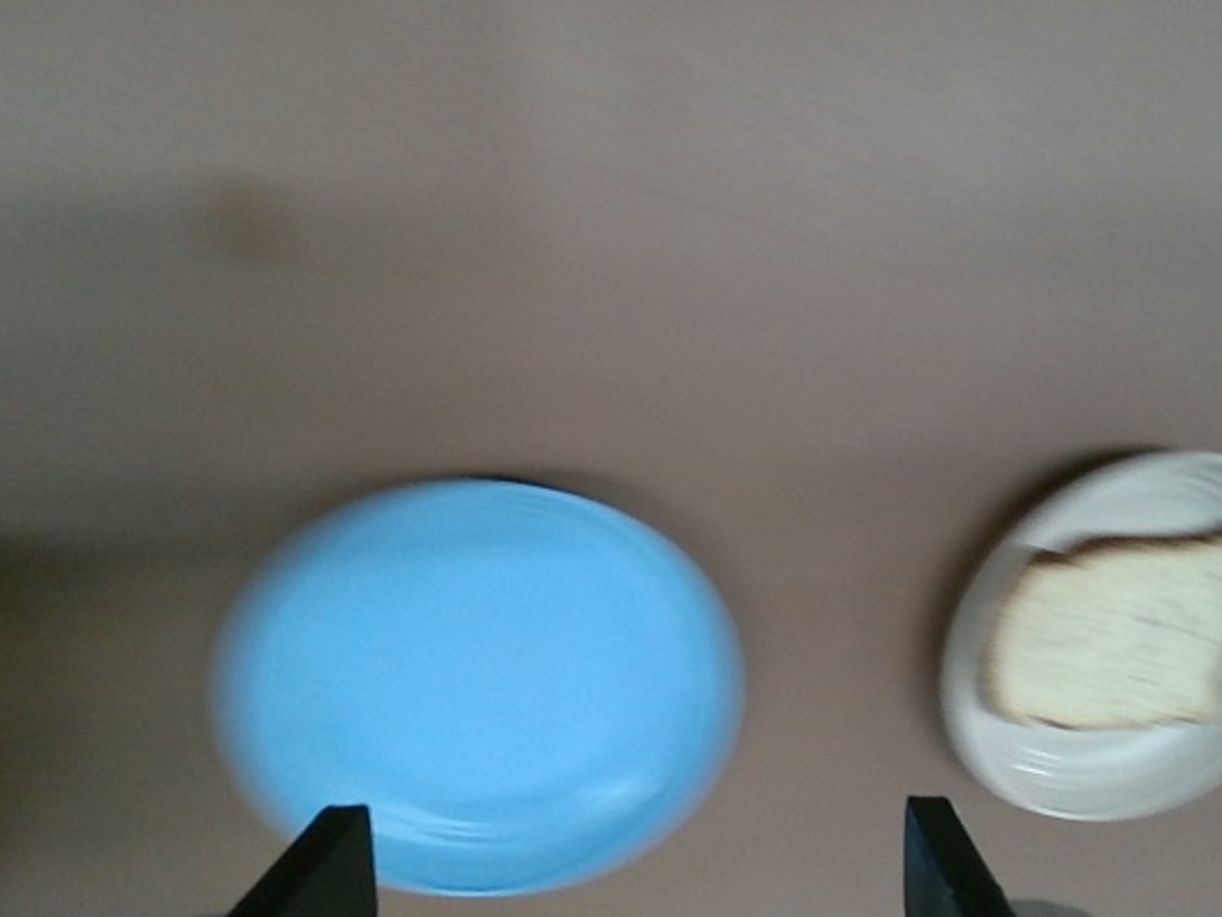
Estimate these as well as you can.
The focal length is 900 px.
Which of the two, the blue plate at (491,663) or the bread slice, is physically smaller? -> bread slice
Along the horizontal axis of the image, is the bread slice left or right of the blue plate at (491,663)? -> right
